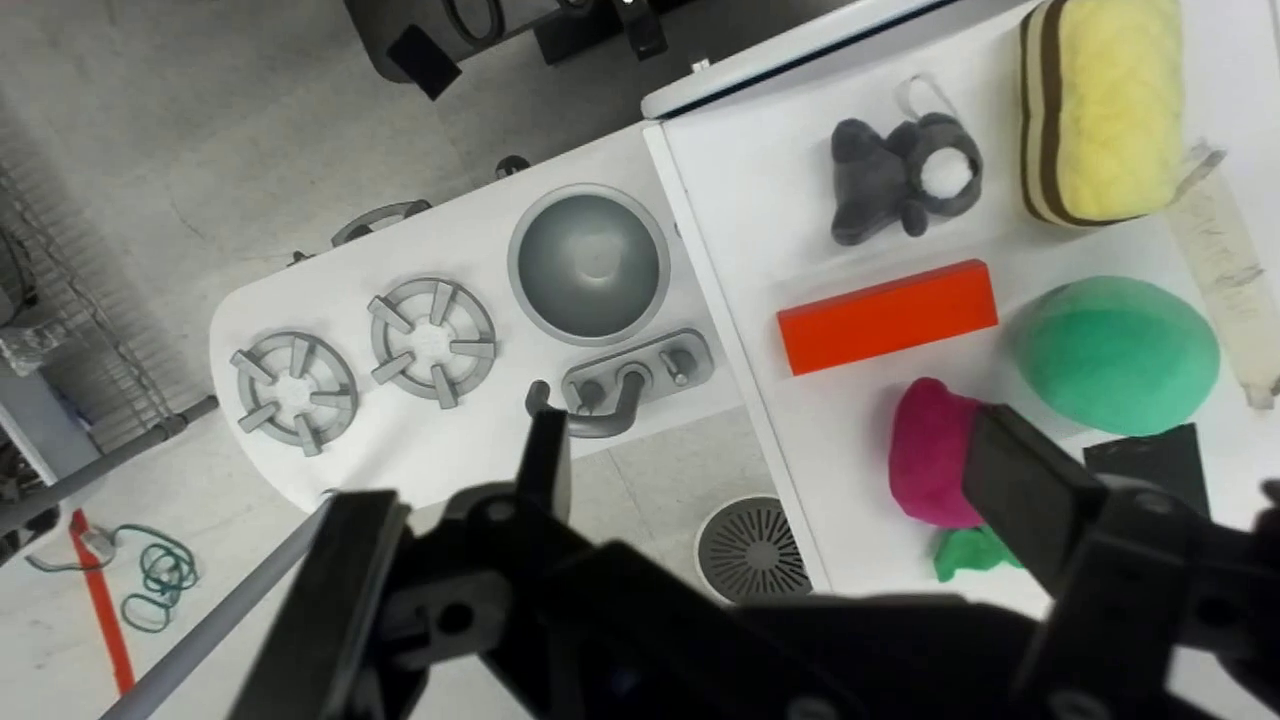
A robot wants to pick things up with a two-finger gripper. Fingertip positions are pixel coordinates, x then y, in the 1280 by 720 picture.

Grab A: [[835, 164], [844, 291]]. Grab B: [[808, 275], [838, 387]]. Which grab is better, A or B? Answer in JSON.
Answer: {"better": "B", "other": "finger_hits_object"}

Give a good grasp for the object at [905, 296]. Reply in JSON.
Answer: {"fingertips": [[836, 275], [868, 373]]}

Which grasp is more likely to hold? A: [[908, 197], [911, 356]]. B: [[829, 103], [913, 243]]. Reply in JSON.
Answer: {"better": "B", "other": "finger_hits_object"}

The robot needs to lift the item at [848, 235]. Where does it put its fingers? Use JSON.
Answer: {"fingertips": [[897, 252], [900, 94]]}

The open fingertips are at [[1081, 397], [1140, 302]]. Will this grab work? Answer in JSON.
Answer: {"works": false, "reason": "too_narrow"}

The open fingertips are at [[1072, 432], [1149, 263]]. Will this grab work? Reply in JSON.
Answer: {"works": true}

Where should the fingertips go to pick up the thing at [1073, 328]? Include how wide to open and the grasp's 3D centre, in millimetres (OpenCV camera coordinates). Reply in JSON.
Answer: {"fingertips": [[1042, 429], [1172, 260]], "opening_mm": 83, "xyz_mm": [194, -5, 305]}

